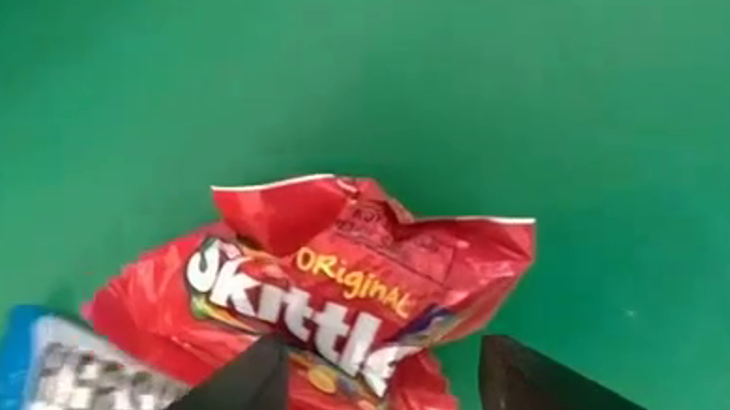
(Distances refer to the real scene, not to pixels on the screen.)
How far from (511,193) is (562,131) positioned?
0.61 inches

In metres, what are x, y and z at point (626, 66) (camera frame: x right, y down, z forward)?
(0.050, -0.027, 0.125)

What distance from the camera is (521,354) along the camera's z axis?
9.3 centimetres

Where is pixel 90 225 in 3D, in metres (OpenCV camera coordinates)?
(-0.059, 0.004, 0.125)

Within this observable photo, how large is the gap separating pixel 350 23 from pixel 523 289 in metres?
0.064

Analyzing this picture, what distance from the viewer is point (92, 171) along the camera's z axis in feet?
0.407

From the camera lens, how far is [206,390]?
7.9cm

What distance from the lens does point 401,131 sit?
0.411 feet

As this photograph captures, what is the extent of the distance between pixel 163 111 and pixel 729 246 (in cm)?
11.8

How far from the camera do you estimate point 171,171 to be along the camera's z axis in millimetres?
124

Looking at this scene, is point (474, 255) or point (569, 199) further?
point (569, 199)

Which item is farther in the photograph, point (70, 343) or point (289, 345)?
point (70, 343)

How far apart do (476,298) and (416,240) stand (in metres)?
0.013

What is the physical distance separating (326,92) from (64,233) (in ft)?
0.208

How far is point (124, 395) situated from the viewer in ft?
0.401

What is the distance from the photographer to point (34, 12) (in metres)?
0.122

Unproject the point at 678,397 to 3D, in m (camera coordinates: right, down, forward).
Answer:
(0.066, 0.041, 0.130)

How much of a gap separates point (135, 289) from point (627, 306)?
9.8 cm

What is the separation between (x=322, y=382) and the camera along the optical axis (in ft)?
0.335

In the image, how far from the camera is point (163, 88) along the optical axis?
12.3 cm
